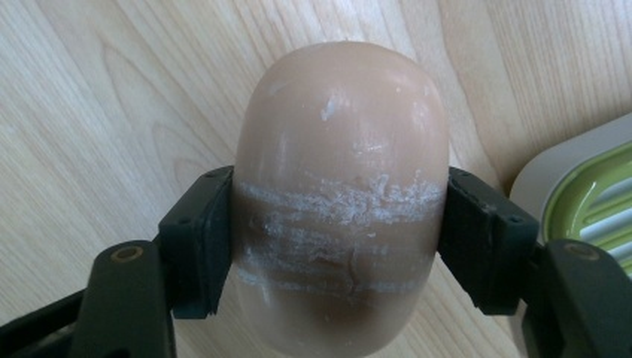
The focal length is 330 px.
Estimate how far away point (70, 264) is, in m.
0.133
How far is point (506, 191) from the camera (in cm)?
14.3
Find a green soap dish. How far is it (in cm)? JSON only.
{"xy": [571, 190], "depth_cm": 10.7}
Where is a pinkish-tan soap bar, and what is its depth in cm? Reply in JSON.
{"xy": [340, 178], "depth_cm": 6.6}
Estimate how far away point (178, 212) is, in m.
0.067
